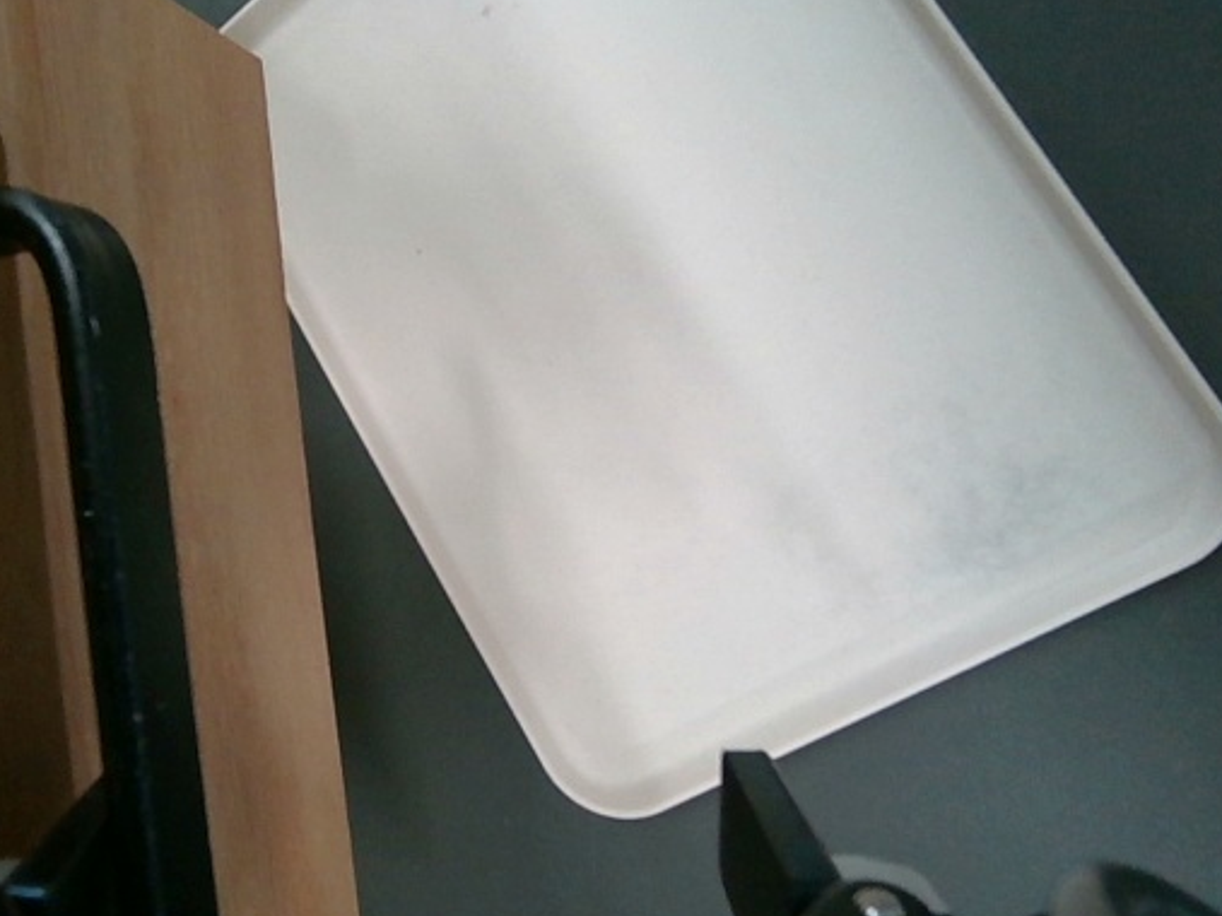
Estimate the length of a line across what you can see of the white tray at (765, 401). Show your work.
Real size ~ 27.2 cm
Edges: (369, 449), (1001, 102)
Size in pixels = sqrt((1001 - 369)**2 + (449 - 102)**2) = 721 px
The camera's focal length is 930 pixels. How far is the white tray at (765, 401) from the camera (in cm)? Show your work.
Distance = focal length * real size / size in pixels = 930 * 27.2 / 721 = 35.1 cm
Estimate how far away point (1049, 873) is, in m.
0.33
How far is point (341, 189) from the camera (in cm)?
40.7
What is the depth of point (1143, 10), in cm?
30.5
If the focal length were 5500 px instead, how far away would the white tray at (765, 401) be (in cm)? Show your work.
Distance = focal length * real size / size in pixels = 5500 * 27.2 / 721 = 207.5 cm
